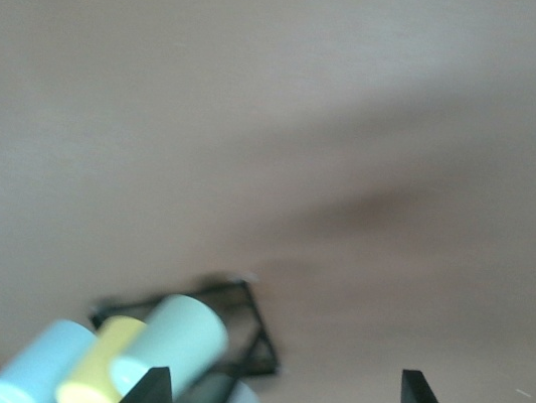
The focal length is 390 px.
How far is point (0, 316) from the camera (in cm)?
54.6
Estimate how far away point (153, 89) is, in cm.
39.3
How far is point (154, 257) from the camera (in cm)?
46.8
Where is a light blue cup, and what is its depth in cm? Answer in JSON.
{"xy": [183, 338], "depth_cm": 34.8}
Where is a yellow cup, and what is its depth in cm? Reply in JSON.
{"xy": [86, 393], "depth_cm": 33.8}
